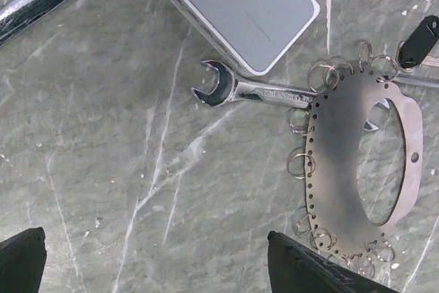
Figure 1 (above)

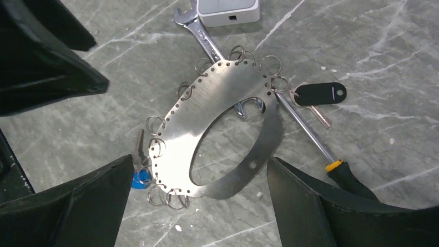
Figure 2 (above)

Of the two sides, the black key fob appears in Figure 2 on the right.
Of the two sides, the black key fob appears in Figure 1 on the right.
